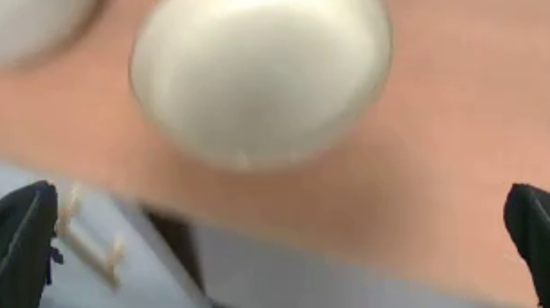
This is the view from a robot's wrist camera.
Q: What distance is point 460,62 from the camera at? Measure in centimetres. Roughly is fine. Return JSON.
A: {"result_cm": 34}
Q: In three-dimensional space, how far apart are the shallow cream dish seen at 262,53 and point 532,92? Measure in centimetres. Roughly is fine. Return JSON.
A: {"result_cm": 15}
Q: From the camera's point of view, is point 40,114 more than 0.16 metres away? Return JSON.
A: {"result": true}
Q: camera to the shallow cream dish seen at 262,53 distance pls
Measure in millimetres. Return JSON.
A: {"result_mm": 348}
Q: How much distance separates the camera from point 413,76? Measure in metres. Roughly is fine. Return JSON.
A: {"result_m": 0.33}
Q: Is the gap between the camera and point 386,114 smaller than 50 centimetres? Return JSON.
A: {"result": true}
